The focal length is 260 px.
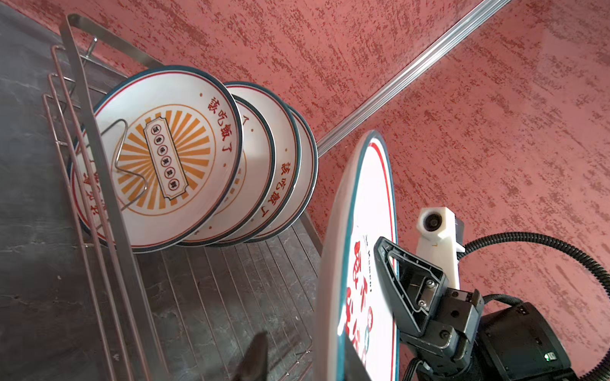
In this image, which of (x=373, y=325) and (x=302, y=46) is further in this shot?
(x=302, y=46)

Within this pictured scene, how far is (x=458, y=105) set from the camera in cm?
73.7

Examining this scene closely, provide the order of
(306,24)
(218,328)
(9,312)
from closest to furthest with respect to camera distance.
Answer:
1. (9,312)
2. (218,328)
3. (306,24)

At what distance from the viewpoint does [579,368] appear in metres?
0.519

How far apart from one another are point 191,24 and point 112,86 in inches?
6.56

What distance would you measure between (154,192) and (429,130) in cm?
73.9

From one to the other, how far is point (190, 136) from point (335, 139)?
2.212 ft

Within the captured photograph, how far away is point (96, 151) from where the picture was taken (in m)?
0.183

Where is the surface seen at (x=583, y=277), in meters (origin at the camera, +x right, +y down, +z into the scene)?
(0.582, 0.171, 0.545)

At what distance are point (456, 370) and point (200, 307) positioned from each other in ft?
0.891

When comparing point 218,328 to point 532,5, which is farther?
point 532,5

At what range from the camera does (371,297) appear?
0.195m

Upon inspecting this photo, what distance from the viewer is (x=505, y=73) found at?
2.290ft

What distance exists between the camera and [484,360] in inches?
10.10

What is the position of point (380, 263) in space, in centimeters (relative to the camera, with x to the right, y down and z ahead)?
(6.2, 5.7, 21.2)

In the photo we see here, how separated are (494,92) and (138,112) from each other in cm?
82.1

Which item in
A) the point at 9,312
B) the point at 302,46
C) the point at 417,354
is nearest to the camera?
the point at 9,312

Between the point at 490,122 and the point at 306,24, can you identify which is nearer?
the point at 306,24

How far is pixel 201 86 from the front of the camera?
26.6cm

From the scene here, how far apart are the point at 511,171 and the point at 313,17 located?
0.579 meters

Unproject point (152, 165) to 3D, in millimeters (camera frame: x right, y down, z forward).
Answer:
(-153, -23, 255)

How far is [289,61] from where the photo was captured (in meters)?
0.602

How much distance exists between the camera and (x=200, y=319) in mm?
300
